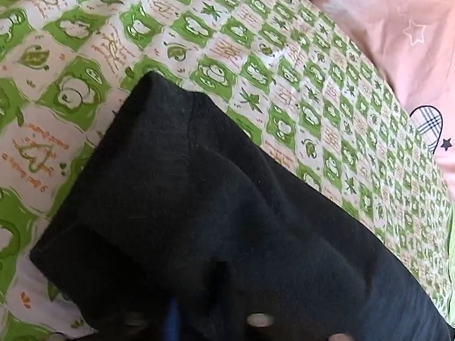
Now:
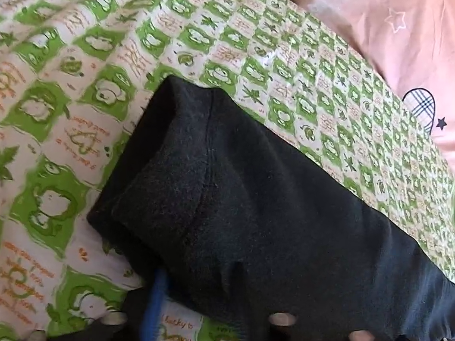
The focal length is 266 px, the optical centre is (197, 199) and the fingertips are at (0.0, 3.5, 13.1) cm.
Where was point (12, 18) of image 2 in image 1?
out of view
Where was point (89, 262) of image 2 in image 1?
[32, 309]
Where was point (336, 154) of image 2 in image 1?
[337, 174]
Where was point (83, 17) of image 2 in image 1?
out of view
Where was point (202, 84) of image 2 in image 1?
[191, 85]
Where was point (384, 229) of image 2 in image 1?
[377, 254]
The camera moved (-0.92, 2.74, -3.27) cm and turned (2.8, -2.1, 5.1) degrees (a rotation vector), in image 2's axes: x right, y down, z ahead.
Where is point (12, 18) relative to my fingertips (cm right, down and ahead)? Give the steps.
Same point in image 1: out of view, so can't triangulate
Estimated depth ≈ 15.3 cm
Right of the camera ≈ -16.7 cm
Down from the camera ≈ -16.4 cm
From the fingertips = (right, down, depth) − fingertips = (-16.7, -16.4, 15.3) − (0.0, 3.5, 13.1) = (-16.7, -19.9, 2.2) cm
Between the fingers? no
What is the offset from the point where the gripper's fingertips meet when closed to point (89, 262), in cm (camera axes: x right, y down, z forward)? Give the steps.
Same point in image 1: (32, 309)
Lens distortion: too large to triangulate
Estimated depth ≈ 12.7 cm
Right of the camera ≈ -5.6 cm
Down from the camera ≈ 3.2 cm
From the fingertips = (right, down, depth) − fingertips = (-5.6, 3.2, 12.7) − (0.0, 3.5, 13.1) = (-5.6, -0.3, -0.4) cm
Between the fingers? no
